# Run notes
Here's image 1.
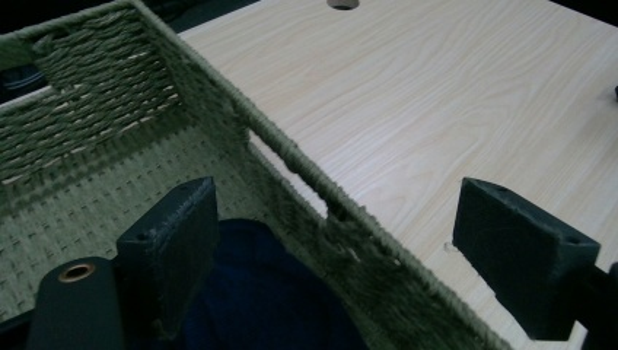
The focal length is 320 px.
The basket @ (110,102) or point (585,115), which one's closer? the basket @ (110,102)
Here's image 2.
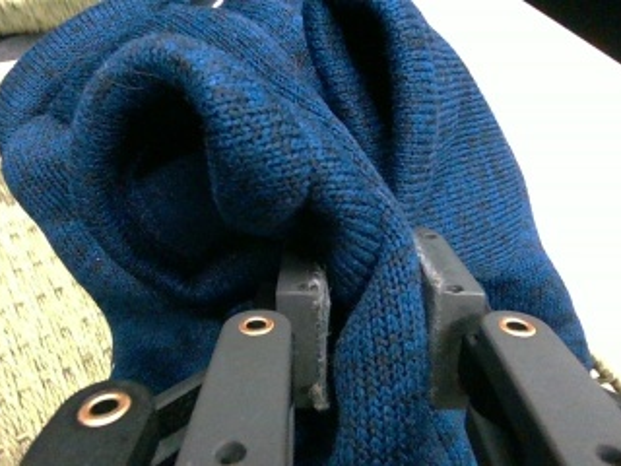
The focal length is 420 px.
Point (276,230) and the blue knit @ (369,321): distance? 2.7cm
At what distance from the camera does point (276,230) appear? 8.8cm
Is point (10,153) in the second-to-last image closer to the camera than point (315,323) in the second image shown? no
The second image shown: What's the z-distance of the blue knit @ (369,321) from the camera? 8.0cm
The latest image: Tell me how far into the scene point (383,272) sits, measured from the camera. 8.2cm
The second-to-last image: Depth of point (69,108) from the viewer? 26.7cm
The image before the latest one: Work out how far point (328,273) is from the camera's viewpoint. 23.2cm
